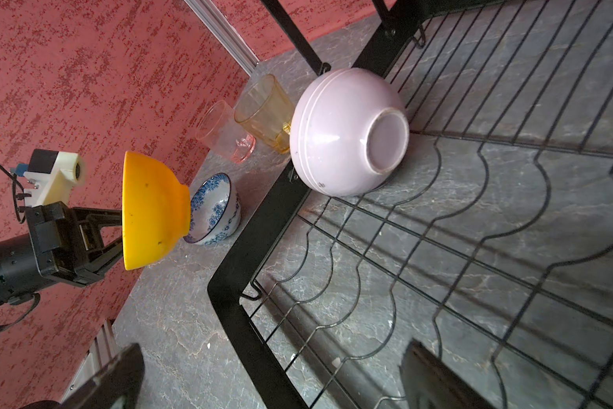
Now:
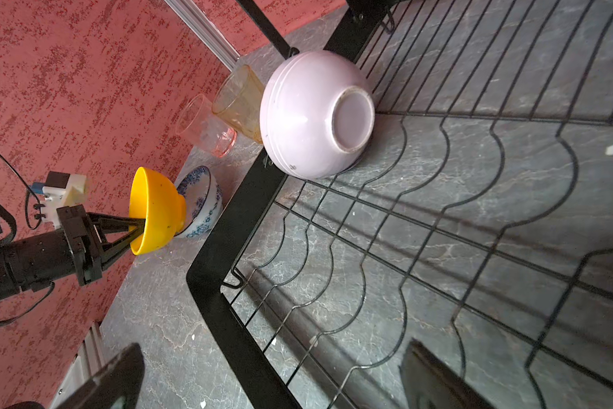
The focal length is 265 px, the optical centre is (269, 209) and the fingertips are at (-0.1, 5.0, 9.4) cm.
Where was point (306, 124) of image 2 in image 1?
[337, 142]
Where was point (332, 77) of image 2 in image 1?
[368, 98]
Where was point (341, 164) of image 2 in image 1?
[370, 183]
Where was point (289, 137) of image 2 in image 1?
[319, 155]
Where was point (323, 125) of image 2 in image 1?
[357, 145]
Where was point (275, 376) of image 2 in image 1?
[296, 395]
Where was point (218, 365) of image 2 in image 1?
[235, 377]
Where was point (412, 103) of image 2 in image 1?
[447, 123]
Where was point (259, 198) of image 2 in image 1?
[282, 210]
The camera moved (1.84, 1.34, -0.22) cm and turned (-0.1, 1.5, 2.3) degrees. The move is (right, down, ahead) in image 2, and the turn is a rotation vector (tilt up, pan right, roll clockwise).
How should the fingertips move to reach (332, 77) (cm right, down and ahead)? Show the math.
Match in image 1: (368, 98)
Lens distortion: small
Without the rotation = (368, 98) rotated by (0.1, -1.5, -2.3) degrees = (356, 95)
Parallax in x = 356 - 332 = 24 px
Pixels from centre = 356 - 269 = 87 px
Depth = (focal length * move right - pixels from centre * move ahead) / parallax = (265 * 1.84 - 87 * (-0.22)) / 24 = (487.6 - (-19.14)) / 24 = 506.74 / 24 = 21.1 cm
Right of the camera ≈ 5.0 cm
Down from the camera ≈ -9.8 cm
Offset = (right, down, depth) - fingertips = (5.0, -9.8, 21.1) - (-0.1, 5.0, 9.4) = (5.1, -14.8, 11.7) cm
Is that point where the fingertips would close? no
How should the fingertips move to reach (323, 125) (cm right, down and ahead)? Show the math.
Match in image 1: (357, 145)
Lens distortion: small
Without the rotation = (357, 145) rotated by (0.1, -1.5, -2.3) degrees = (347, 142)
Parallax in x = 347 - 323 = 24 px
Pixels from centre = 347 - 269 = 78 px
Depth = (focal length * move right - pixels from centre * move ahead) / parallax = (265 * 1.84 - 78 * (-0.22)) / 24 = (487.6 - (-17.16)) / 24 = 504.76 / 24 = 21.0 cm
Right of the camera ≈ 4.3 cm
Down from the camera ≈ -6.2 cm
Offset = (right, down, depth) - fingertips = (4.3, -6.2, 21.0) - (-0.1, 5.0, 9.4) = (4.4, -11.2, 11.6) cm
Is that point where the fingertips would close? no
